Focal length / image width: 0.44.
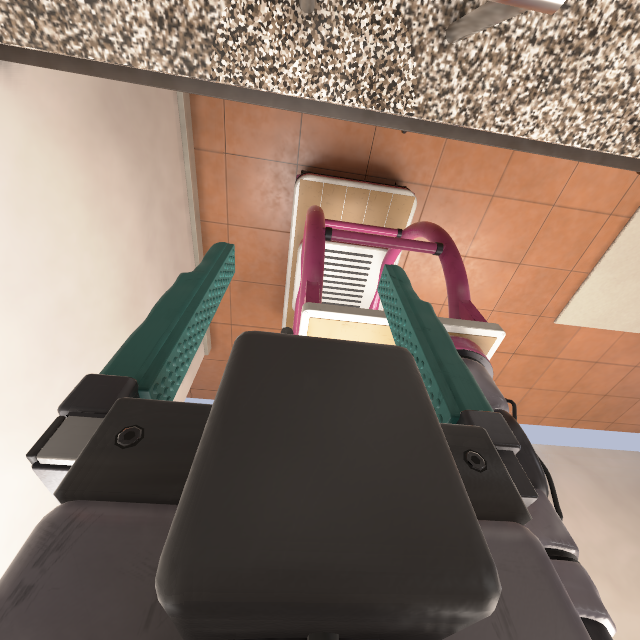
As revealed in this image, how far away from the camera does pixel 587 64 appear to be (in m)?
0.428

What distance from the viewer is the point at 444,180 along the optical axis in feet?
4.338

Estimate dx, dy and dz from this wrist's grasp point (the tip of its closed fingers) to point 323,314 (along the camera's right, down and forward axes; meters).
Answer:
(0.012, 0.020, 0.351)

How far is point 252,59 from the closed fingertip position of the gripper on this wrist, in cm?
43.0

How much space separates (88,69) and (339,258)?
0.903 metres

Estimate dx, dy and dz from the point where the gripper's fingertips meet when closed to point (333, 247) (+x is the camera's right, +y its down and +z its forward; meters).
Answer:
(0.061, -0.266, 1.047)

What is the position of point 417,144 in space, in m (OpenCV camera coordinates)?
(0.405, -0.729, 1.239)

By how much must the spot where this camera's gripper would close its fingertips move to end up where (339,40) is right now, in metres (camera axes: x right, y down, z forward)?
(0.033, -0.354, 0.243)

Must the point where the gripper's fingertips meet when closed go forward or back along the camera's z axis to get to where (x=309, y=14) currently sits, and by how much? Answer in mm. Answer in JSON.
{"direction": "forward", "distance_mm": 227}

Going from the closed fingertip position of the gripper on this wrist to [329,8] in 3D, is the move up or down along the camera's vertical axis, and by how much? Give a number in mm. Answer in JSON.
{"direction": "up", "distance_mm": 379}

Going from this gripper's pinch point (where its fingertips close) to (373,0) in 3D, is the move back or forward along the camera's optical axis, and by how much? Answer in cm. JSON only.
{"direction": "forward", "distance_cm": 22.1}

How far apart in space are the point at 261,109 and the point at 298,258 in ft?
1.922

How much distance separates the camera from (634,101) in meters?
0.454

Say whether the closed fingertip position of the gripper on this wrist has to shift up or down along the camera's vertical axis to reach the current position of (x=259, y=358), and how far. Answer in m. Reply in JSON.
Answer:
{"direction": "down", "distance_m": 0.035}

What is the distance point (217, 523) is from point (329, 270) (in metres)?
1.265

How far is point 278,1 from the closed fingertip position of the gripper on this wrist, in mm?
444

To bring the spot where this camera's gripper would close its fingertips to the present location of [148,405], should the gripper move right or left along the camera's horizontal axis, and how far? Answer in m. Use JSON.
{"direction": "left", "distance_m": 0.029}

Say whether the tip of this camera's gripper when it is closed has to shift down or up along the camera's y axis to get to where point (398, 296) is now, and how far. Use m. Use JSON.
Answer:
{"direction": "down", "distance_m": 0.018}

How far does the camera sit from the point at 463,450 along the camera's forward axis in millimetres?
63

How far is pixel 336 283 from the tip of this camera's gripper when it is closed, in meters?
1.151
